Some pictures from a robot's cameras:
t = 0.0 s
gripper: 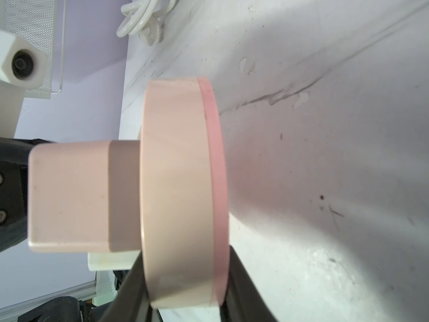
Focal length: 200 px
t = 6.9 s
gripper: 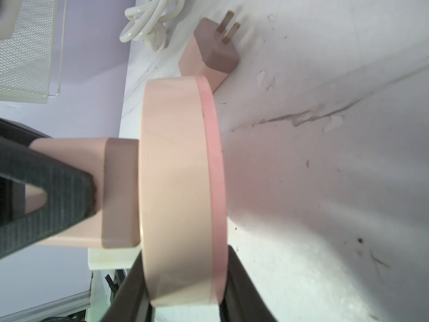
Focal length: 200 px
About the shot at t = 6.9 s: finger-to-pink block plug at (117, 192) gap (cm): 4.5
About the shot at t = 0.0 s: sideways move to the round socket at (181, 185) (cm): 0.2 left
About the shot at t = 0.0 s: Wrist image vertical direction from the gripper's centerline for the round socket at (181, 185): up
